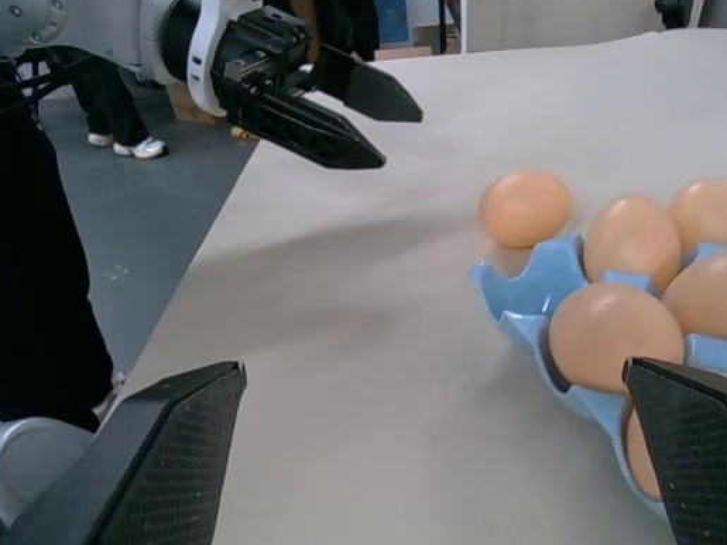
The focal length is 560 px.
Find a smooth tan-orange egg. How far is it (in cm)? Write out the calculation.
Pixel: (604, 325)
Endpoints: (556, 366), (664, 306)
Apparent span = sqrt((664 - 556)^2 + (366 - 306)^2) = 124 px
Real span ≈ 4.1 cm
Distance = focal length * real span / apparent span = 560 * 4.1 / 124 = 18.5 cm
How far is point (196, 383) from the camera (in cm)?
8.5
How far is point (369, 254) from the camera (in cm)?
31.9
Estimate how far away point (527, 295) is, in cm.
24.7
